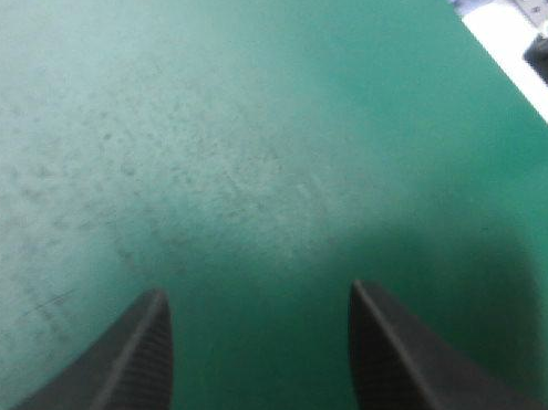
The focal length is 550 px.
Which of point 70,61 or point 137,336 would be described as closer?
point 137,336

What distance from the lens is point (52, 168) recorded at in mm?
316

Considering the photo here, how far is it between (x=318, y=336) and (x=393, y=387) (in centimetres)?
28.4

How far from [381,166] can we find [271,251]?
0.579 feet

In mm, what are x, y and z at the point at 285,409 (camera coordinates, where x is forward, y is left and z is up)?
(328, -6, -120)

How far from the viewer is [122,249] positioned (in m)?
0.316

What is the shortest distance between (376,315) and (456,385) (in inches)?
0.92

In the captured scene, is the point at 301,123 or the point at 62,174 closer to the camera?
the point at 62,174

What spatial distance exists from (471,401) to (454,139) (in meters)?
0.568

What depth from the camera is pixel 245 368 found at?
32.5 centimetres

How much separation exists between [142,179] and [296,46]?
24.6cm

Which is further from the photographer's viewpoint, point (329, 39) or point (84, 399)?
point (329, 39)

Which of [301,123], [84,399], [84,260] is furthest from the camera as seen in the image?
[301,123]

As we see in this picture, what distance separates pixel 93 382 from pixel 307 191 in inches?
14.01

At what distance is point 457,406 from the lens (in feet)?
0.241

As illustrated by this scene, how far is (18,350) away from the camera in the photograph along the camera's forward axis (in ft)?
0.855

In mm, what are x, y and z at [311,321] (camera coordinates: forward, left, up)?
(370, -25, -77)

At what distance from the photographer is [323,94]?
511 mm

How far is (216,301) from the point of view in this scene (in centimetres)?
33.5

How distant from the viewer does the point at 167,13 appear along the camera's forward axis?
439 mm

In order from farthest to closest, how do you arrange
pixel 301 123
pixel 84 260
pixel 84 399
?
pixel 301 123, pixel 84 260, pixel 84 399

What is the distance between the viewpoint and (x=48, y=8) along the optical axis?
0.371 meters

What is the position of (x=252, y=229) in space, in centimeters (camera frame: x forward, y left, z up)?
(38.0, 1.5, -1.7)
